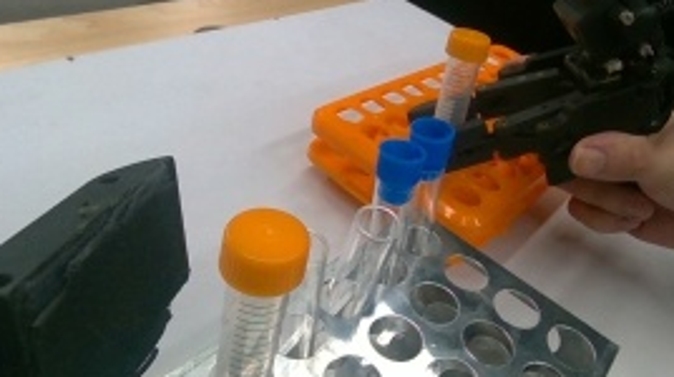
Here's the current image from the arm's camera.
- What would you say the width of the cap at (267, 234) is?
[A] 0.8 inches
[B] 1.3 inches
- [A]
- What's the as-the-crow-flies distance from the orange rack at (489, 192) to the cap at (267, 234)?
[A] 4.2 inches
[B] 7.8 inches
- [B]
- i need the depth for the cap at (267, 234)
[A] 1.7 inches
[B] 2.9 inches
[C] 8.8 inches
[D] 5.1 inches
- [D]
